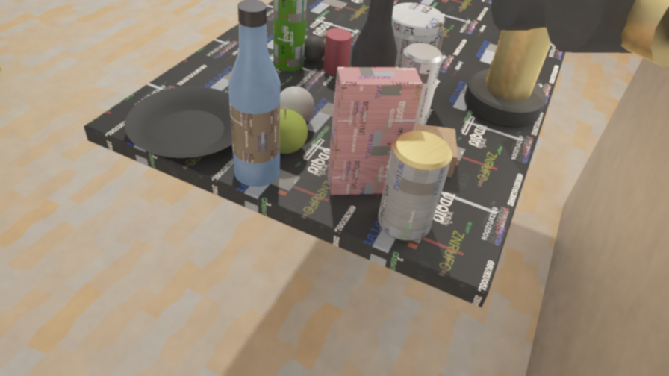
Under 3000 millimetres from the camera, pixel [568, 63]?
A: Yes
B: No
A
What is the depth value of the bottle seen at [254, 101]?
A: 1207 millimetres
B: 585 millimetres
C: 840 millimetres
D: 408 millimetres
B
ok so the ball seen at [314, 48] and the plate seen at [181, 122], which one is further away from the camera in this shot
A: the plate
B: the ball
B
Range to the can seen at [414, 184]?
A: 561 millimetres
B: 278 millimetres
A
